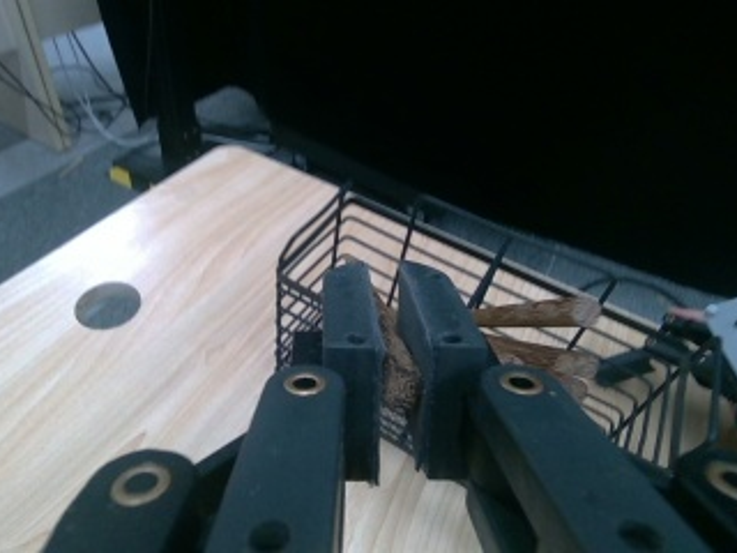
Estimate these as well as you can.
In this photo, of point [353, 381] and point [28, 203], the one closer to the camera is point [353, 381].
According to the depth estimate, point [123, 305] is 38.2 cm from the camera.
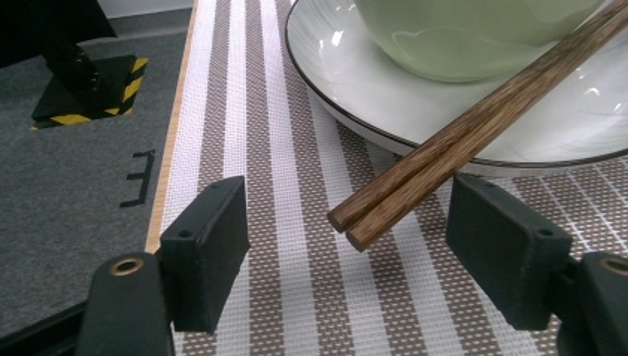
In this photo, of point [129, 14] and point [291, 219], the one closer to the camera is point [291, 219].
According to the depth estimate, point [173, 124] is 17.1 cm from the camera.
